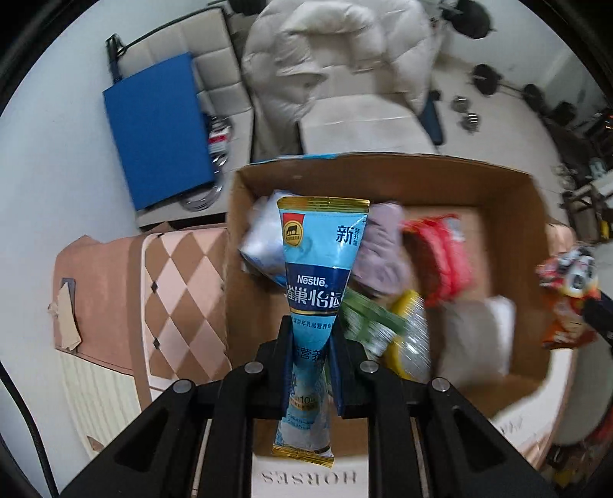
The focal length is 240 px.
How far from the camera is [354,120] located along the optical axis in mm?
734

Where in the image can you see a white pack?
(475, 337)

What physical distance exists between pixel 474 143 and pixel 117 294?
1.92 m

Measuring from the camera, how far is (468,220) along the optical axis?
284mm

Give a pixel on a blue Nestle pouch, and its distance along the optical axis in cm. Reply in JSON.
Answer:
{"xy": [320, 268], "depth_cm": 8.5}

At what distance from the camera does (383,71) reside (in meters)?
0.62

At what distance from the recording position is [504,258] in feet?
0.80

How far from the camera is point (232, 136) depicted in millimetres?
758

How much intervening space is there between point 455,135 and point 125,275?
5.889 feet

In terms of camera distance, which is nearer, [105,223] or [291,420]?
[291,420]

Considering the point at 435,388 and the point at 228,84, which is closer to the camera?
the point at 435,388

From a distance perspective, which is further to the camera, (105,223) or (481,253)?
(105,223)

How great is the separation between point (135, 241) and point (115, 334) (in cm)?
18.5

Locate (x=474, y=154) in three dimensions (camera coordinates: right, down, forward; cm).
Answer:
(110.7, -68.2, 114.7)

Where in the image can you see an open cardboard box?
(498,184)

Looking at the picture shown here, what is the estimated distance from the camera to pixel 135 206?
0.68 m

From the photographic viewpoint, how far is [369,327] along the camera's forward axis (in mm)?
218

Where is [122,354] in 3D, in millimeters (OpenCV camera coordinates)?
(-345, 180, 312)

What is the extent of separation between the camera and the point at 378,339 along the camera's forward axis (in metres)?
0.22

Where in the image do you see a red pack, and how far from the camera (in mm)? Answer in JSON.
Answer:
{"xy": [441, 257], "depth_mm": 245}

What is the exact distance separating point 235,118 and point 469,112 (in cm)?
171.1
